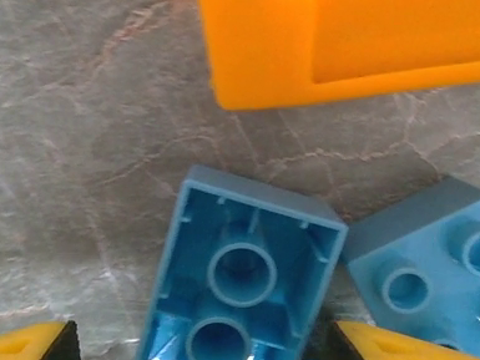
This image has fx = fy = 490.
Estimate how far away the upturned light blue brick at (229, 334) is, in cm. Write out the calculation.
Real span ≈ 3.1 cm
Edges: (150, 313), (300, 354)
Span in the image = √((300 − 150)² + (354 − 313)²) = 156 px
Depth = focal length × real span ÷ span in the image = 490 × 3.1 ÷ 156 = 9.7 cm
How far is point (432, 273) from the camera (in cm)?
9.5
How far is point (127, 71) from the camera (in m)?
0.112
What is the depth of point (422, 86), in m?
0.079
